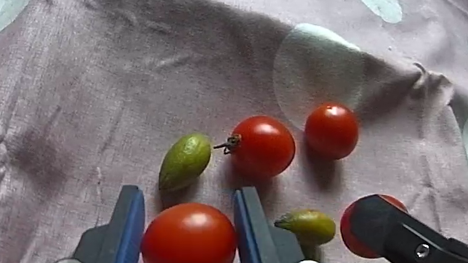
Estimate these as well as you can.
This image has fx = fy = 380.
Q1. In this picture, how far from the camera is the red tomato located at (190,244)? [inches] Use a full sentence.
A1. The camera is separated from the red tomato located at (190,244) by 4.0 inches.

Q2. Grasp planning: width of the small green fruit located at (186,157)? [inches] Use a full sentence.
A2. Width-wise, the small green fruit located at (186,157) comes in at 0.7 inches.

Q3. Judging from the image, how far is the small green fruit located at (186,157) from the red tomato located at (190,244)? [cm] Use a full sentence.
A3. Taking depth into account, the small green fruit located at (186,157) and the red tomato located at (190,244) are 6.7 centimetres apart.

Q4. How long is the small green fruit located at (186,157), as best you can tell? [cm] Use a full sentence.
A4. Lengthwise, the small green fruit located at (186,157) comes in at around 3.2 centimetres.

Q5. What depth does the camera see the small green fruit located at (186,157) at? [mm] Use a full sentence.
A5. Relative to the camera, the small green fruit located at (186,157) sits at a depth of 167 millimetres.

